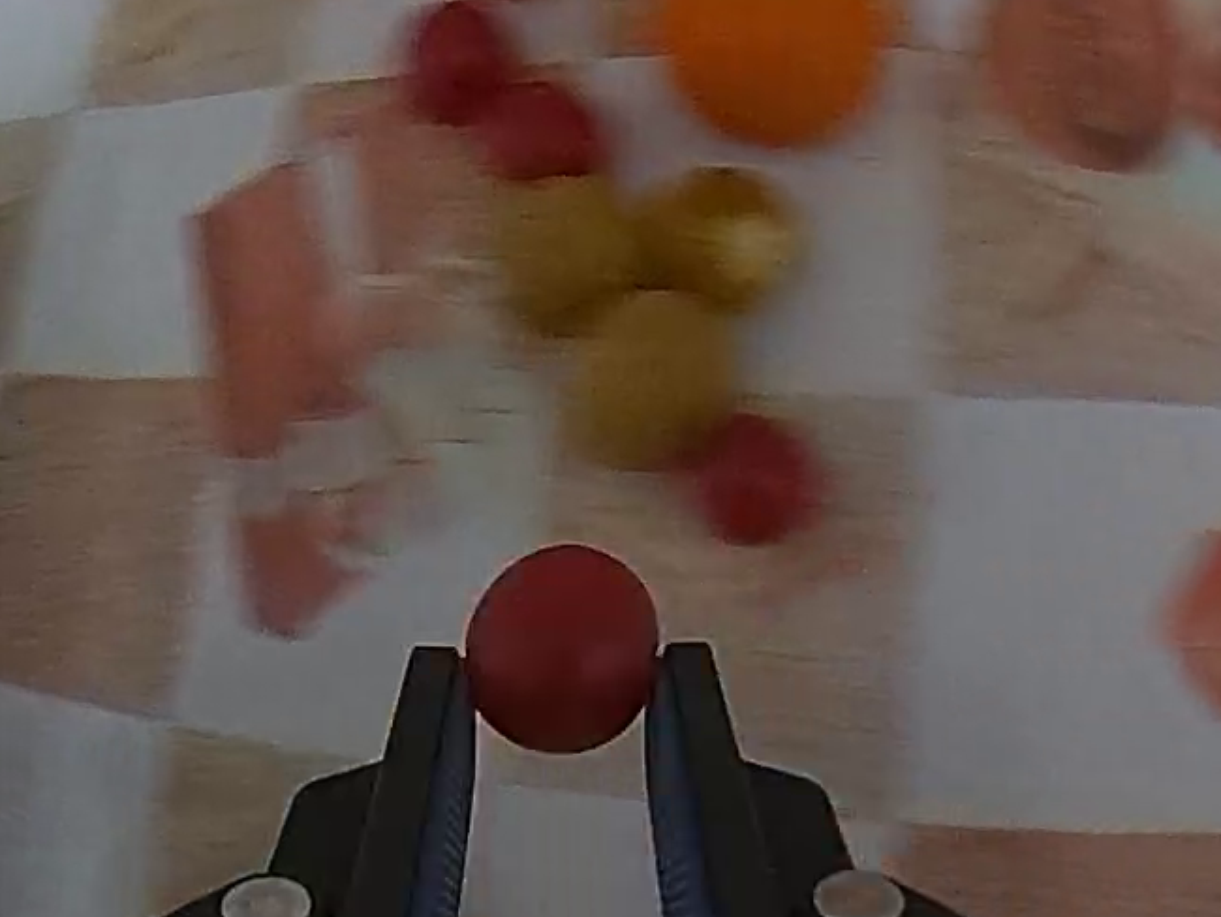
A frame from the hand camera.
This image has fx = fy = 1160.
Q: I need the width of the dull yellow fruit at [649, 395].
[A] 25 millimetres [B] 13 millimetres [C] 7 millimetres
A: [A] 25 millimetres
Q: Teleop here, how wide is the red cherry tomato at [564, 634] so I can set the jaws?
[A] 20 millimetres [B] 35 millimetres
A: [A] 20 millimetres
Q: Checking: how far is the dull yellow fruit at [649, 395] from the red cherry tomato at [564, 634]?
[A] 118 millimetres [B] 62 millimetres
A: [B] 62 millimetres
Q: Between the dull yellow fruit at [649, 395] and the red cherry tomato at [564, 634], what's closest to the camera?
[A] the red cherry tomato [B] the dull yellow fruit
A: [A] the red cherry tomato
